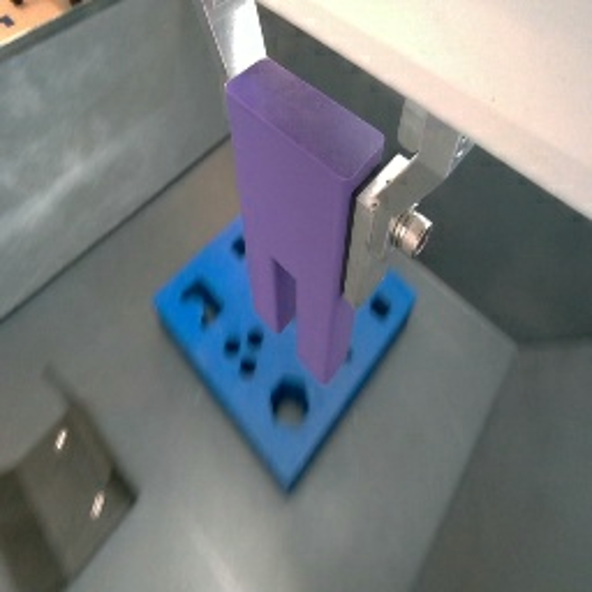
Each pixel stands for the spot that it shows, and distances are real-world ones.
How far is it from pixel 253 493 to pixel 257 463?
2.4cm

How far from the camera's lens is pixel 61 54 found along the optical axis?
501 mm

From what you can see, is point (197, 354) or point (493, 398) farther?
point (493, 398)

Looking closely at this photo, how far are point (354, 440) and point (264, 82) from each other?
1.139ft

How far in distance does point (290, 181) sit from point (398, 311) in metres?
0.333

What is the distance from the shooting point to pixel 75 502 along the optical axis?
37.2 centimetres

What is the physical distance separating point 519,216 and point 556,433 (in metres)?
0.178

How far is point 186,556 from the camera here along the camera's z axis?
1.178 ft

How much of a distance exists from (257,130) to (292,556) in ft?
1.111

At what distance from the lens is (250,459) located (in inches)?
15.78

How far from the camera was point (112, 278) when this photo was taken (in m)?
0.503

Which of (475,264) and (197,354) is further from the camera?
(475,264)

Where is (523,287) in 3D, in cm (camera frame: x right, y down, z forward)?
(28.2, -0.7, 43.0)

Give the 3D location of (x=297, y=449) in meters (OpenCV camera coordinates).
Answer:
(0.008, 0.114, 0.356)

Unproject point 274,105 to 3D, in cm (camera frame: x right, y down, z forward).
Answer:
(-0.5, -4.7, 11.9)

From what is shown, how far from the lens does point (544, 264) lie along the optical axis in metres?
0.405

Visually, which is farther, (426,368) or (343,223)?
(426,368)

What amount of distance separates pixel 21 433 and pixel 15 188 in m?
0.242

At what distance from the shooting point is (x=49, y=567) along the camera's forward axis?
340 mm

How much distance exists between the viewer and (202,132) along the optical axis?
0.604m

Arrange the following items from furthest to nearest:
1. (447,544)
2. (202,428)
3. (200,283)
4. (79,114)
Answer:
(79,114) > (200,283) > (202,428) > (447,544)

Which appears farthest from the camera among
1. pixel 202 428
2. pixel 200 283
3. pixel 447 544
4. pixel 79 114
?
pixel 79 114

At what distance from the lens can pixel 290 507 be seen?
38.0cm
